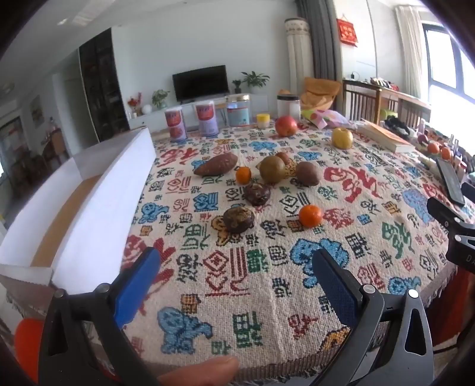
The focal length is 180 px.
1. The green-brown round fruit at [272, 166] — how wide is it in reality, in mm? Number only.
45
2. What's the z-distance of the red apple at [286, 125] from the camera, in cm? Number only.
49.4
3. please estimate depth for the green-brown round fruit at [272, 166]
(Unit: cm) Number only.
31.1
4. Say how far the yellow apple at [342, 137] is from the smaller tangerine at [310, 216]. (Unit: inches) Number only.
12.6
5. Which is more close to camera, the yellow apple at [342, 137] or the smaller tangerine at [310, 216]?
smaller tangerine
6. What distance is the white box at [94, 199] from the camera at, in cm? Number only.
18.5
